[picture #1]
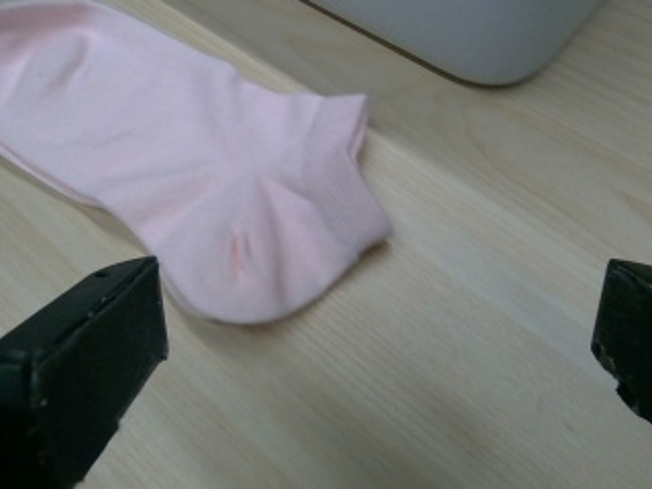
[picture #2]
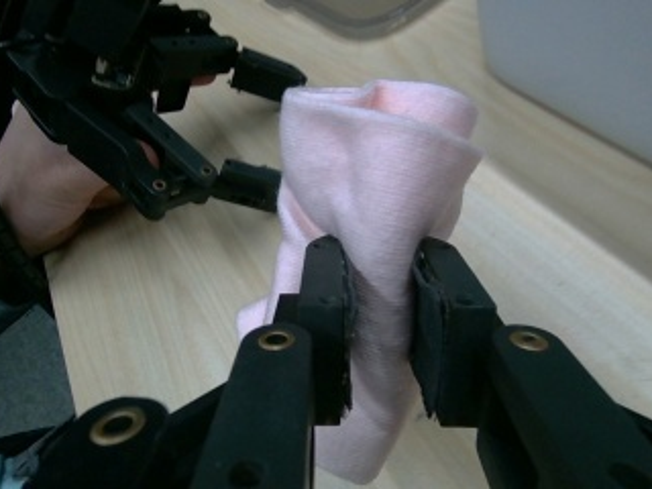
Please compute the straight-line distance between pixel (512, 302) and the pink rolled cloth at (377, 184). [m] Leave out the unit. 0.112
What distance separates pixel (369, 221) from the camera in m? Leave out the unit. 0.087
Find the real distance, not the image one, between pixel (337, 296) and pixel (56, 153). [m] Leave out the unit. 0.196
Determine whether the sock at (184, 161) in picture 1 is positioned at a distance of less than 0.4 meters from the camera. yes
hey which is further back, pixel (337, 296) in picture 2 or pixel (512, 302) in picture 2 pixel (512, 302) in picture 2
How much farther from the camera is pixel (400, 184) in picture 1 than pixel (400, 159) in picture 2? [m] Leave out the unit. 0.087
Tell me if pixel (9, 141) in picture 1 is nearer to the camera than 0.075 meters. no
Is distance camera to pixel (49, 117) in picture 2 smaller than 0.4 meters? yes
